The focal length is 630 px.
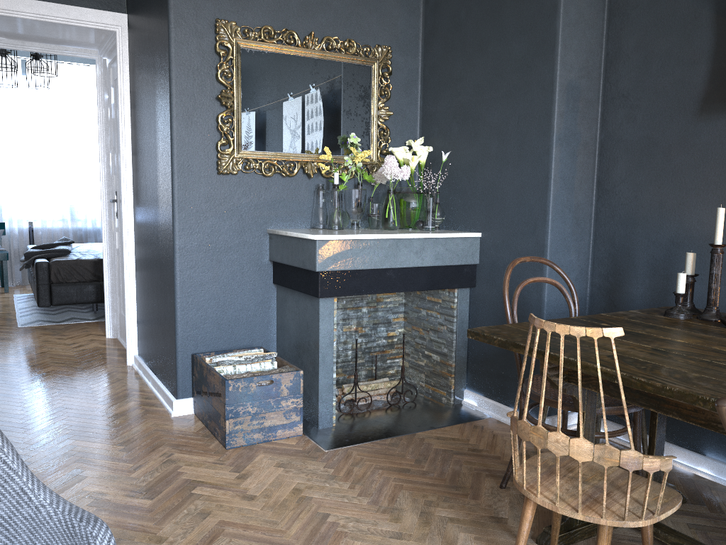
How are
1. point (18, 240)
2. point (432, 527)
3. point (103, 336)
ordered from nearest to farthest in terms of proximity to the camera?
point (432, 527) → point (103, 336) → point (18, 240)

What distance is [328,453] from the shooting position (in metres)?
2.84

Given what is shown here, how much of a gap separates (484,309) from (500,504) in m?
1.26

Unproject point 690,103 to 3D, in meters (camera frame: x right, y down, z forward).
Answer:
(1.39, -0.76, 2.66)

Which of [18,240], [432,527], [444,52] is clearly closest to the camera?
[432,527]

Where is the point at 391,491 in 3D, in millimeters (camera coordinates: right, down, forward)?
(113, 822, 2478)

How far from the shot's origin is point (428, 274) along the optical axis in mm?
3304

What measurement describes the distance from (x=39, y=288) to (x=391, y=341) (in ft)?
11.2

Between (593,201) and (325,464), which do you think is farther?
(593,201)

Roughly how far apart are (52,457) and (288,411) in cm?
104

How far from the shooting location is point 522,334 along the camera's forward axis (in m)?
1.98

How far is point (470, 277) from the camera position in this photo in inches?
136

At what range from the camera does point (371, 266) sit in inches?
122

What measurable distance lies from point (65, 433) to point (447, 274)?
2.06 metres

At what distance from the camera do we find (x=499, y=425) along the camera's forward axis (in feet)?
10.6

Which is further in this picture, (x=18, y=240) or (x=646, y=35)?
(x=18, y=240)

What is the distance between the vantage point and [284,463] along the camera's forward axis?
8.95 feet

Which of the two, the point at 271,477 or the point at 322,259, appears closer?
the point at 271,477

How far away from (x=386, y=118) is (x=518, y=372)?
1863 mm

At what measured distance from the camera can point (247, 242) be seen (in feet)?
11.2

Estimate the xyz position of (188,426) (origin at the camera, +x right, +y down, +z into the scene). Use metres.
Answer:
(-0.88, 0.72, 3.15)

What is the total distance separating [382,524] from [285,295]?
150 centimetres

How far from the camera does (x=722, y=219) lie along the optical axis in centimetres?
224
